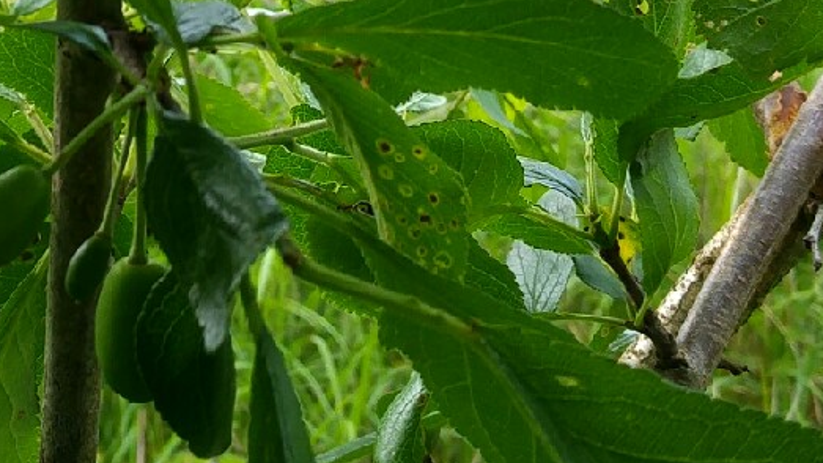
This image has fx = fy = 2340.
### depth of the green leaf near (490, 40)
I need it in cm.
35.3cm

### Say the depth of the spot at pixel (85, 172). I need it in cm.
36.6cm

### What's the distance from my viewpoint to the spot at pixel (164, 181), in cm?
32.1cm

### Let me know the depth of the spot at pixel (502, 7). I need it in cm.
34.6cm

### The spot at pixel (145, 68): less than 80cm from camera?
yes

